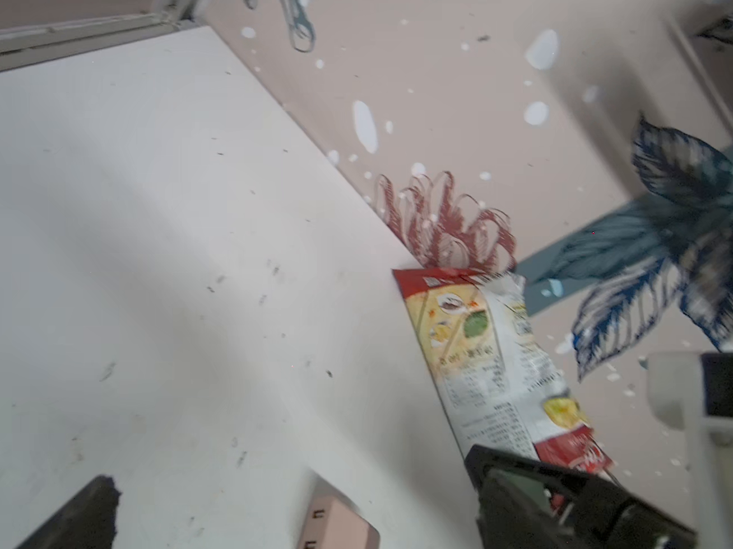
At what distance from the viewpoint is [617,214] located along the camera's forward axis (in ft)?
1.742

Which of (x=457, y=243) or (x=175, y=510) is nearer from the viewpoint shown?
(x=175, y=510)

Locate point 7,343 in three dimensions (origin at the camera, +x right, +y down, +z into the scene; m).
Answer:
(-0.185, 0.034, 0.164)

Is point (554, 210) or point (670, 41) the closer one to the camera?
point (670, 41)

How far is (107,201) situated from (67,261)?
5.5cm

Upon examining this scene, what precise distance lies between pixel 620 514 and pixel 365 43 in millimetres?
468

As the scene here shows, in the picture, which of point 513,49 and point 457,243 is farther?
point 457,243

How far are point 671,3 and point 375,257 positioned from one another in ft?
1.164

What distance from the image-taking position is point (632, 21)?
1.407 feet

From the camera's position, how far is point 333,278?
393 mm

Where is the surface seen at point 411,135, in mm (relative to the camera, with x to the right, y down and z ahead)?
(54, -170, 515)

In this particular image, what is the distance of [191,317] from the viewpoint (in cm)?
25.2

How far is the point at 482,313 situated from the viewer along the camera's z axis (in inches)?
18.16

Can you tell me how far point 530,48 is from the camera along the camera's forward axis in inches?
17.71

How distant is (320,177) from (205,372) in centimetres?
29.0

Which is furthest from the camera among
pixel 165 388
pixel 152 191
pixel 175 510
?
pixel 152 191

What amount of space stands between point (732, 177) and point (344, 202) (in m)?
0.417

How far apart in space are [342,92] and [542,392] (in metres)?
0.410

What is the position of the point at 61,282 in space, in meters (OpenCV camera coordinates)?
(-0.181, 0.004, 0.196)

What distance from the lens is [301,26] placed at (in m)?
0.464

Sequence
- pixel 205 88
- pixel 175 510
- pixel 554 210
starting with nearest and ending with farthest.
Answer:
pixel 175 510 < pixel 205 88 < pixel 554 210

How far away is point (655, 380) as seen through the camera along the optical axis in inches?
8.68

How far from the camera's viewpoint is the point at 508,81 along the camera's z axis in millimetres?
470
